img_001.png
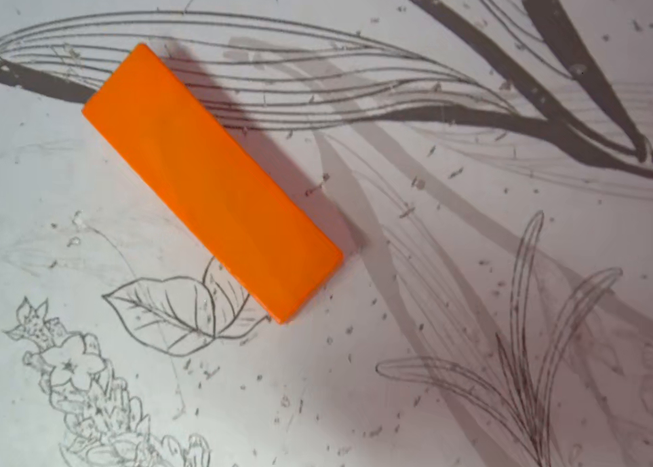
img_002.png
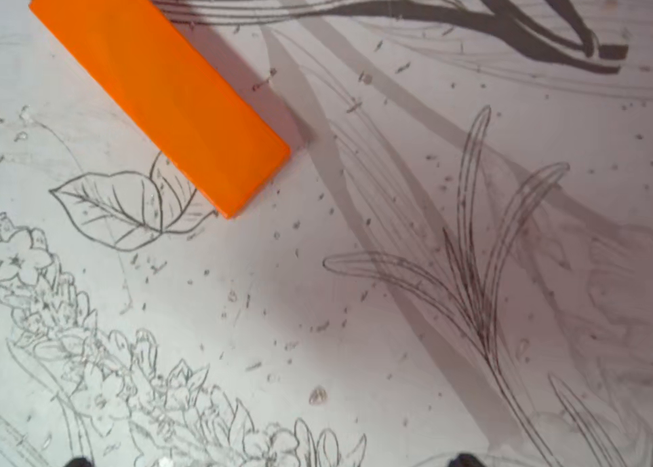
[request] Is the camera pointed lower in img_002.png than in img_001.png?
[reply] yes
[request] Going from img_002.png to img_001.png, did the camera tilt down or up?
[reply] up
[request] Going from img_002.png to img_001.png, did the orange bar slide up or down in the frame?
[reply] down
